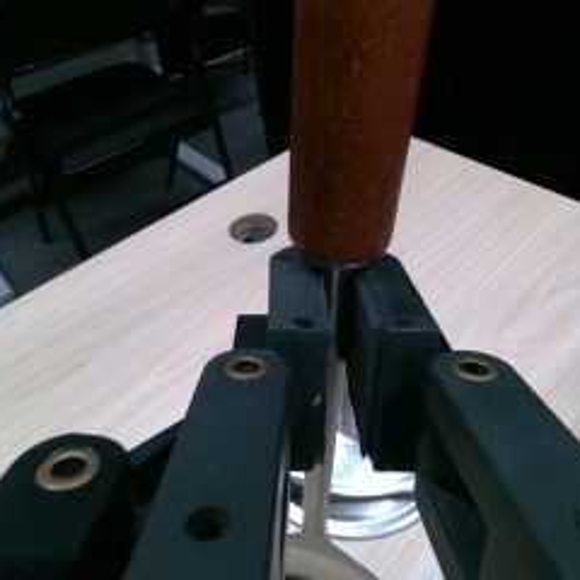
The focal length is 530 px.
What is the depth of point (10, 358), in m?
0.43
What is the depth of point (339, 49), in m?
0.08
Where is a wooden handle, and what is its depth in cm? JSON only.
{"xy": [361, 37], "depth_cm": 7.7}
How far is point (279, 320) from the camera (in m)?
0.09
